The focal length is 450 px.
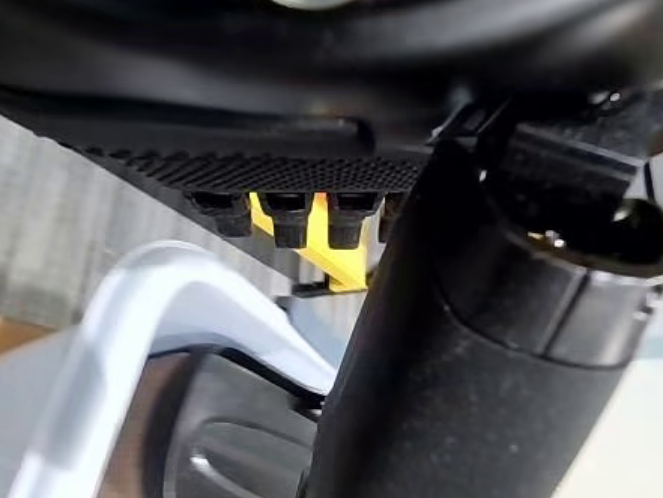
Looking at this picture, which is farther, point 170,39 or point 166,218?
point 166,218

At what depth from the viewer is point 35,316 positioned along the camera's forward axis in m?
0.586

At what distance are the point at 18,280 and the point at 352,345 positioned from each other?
63.2cm

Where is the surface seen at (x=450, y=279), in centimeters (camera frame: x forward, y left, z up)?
(6.5, -1.7, -0.4)

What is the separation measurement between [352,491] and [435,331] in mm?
42

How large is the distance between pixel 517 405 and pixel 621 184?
0.113ft

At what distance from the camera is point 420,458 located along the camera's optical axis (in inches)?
3.07

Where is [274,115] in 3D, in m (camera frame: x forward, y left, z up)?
(0.061, 0.008, 0.017)

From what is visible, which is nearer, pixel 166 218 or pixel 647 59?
pixel 647 59

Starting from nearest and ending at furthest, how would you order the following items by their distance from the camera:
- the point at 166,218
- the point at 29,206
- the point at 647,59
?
the point at 647,59 → the point at 29,206 → the point at 166,218

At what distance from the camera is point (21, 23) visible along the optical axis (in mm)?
52

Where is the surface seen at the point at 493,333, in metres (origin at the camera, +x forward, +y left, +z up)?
(0.064, -0.023, -0.012)

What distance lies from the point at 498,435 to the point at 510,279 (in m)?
0.029

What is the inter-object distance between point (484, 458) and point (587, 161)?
4.9 centimetres

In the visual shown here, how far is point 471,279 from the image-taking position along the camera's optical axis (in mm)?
63

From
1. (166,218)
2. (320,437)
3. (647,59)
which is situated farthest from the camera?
(166,218)

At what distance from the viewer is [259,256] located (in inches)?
37.64

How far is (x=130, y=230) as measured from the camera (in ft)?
2.357

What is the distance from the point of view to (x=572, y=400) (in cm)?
6.8

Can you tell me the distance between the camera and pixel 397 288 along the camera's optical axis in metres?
0.073

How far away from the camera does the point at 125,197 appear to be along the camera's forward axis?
718mm

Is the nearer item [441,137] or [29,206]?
[441,137]
